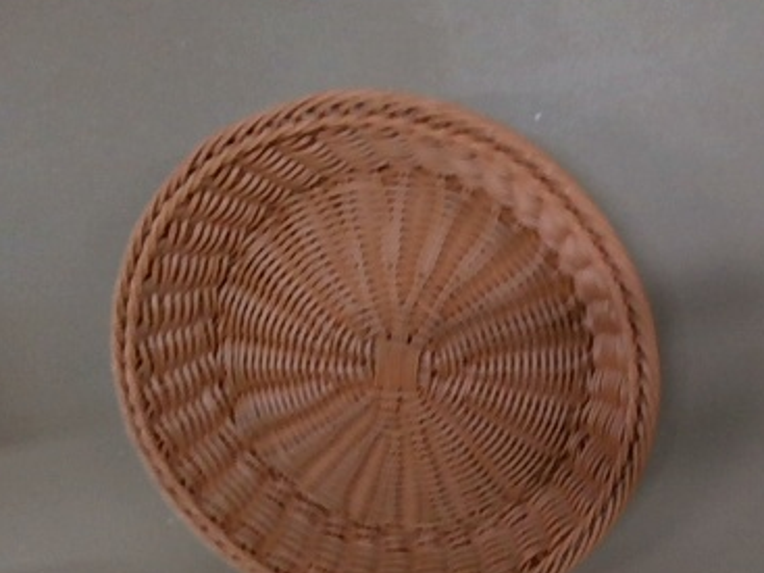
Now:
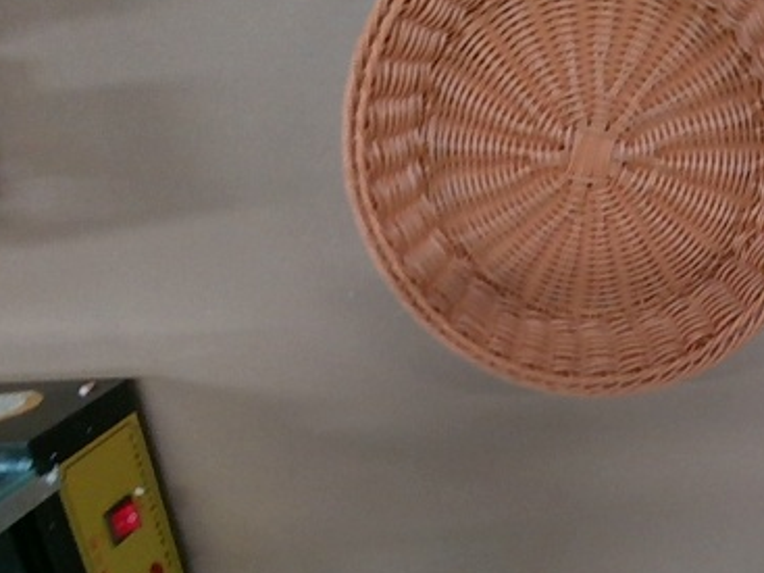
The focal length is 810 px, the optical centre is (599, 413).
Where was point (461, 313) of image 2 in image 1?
[273, 545]
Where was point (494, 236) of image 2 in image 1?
[308, 455]
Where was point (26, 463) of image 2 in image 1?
out of view
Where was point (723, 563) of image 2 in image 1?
out of view
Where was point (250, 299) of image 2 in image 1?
[64, 532]
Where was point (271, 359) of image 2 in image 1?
out of view
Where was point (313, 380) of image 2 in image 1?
out of view
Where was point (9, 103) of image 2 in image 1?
out of view
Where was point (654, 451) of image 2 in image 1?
out of view
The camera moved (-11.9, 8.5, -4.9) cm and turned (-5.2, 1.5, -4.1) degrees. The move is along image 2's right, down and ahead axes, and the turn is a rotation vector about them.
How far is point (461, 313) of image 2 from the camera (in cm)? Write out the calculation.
Same point in image 1: (273, 545)
Lens distortion: small
With the camera's turn undone = (273, 545) rotated by (5.2, -1.5, 4.1) degrees = (245, 447)
Parallax in x = 245 - 461 = -216 px
Pixels from centre = 245 - 599 = -354 px
Depth = (focal length * move right - pixels from centre * move ahead) / parallax = (810 * (-11.9) - (-354) * (-4.9)) / (-216) = (-9639 - 1734.6) / (-216) = -11373.6 / (-216) = 52.7 cm
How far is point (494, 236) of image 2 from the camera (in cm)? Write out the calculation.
Same point in image 1: (308, 455)
Lens distortion: small
With the camera's turn undone = (308, 455) rotated by (5.2, -1.5, 4.1) degrees = (284, 360)
Parallax in x = 284 - 494 = -210 px
Pixels from centre = 284 - 599 = -315 px
Depth = (focal length * move right - pixels from centre * move ahead) / parallax = (810 * (-11.9) - (-315) * (-4.9)) / (-210) = (-9639 - 1543.5) / (-210) = -11182.5 / (-210) = 53.2 cm
